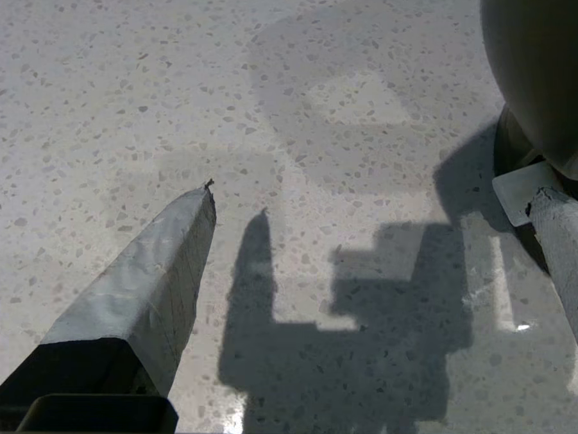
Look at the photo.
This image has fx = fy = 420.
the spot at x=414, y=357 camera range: 0.154 m
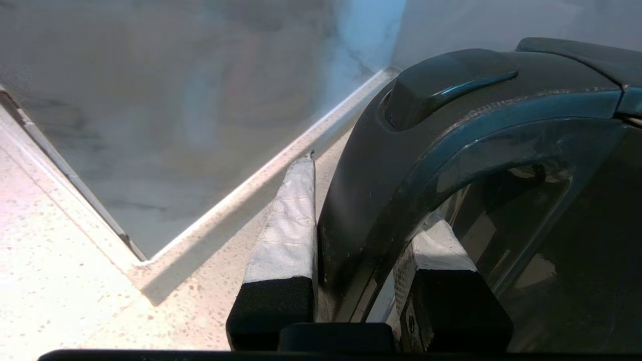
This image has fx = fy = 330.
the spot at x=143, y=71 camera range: 0.189 m
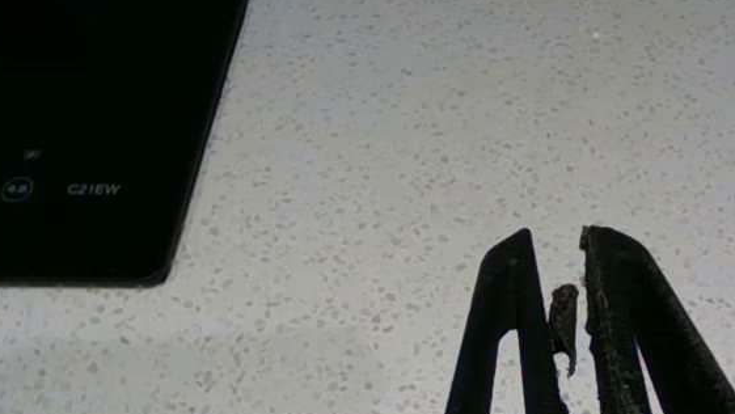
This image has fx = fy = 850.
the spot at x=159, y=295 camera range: 0.320 m
